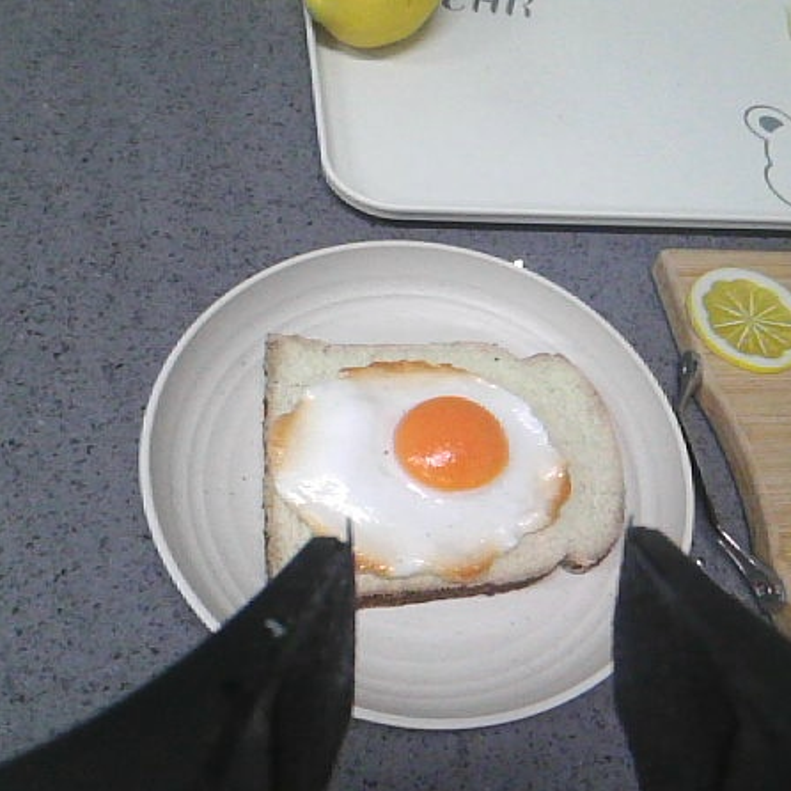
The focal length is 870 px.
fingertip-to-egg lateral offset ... 0.7 in to the left.
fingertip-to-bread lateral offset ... 1.4 in to the right.
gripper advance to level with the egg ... 7.3 in.
